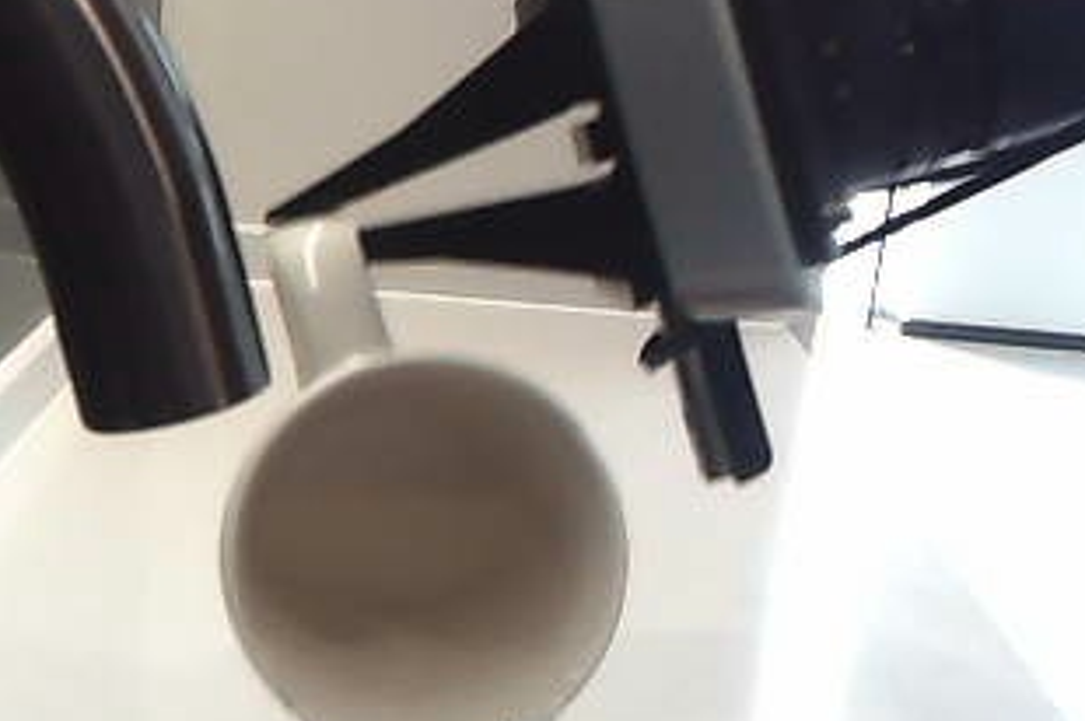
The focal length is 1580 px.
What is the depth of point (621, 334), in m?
1.376
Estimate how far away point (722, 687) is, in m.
0.774
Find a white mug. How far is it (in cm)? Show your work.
Pixel: (421, 526)
Edge pixels: (243, 472), (626, 536)
Size in the image = √((626 − 243)² + (536 − 472)²) = 388 px
Physical size ≈ 8.6 cm
Distance from the camera = focal length × physical size / size in the image = 1580 × 8.6 / 388 = 35.0 cm
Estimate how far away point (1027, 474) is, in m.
3.402
